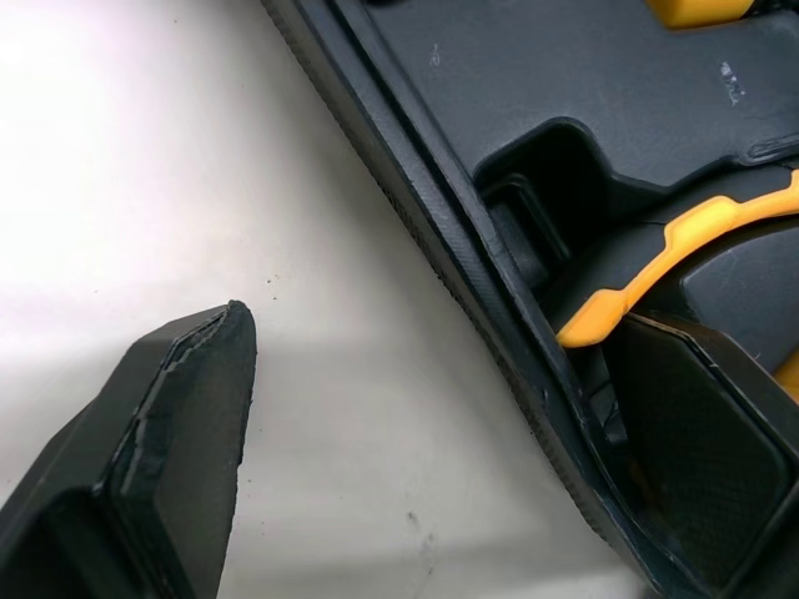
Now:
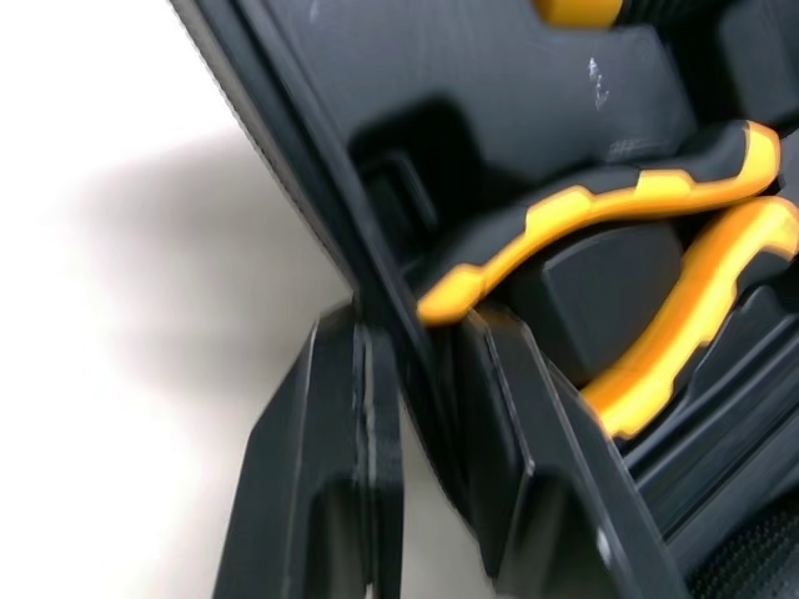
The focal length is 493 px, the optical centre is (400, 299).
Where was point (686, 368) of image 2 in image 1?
out of view
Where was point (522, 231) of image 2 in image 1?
moved
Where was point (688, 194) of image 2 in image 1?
out of view
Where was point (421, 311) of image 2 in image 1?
moved
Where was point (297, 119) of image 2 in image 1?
on the gripper
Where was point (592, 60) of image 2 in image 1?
moved
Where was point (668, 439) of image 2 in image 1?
out of view
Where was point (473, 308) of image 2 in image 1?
moved
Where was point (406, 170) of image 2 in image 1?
moved
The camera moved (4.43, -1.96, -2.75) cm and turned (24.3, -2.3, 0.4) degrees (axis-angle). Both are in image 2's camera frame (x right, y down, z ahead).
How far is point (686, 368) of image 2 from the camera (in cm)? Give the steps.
Match in image 1: out of view, so can't triangulate
Depth: about 10.1 cm
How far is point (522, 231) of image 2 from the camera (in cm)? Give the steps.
Match in image 1: it moved, so can't triangulate
Depth: about 8.4 cm
